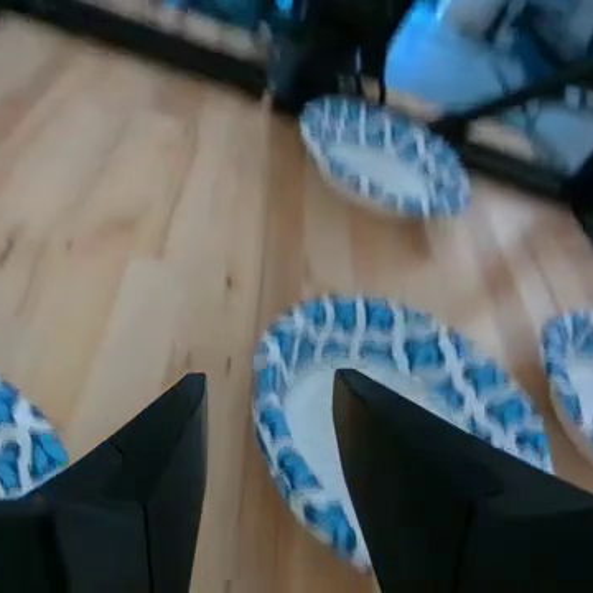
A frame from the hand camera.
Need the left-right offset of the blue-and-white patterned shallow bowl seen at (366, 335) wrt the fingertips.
Right 3.5 in.
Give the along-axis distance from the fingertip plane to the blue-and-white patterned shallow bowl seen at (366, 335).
About 9.2 in.
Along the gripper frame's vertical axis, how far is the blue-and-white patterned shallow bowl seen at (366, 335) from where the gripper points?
Down 3.5 in.
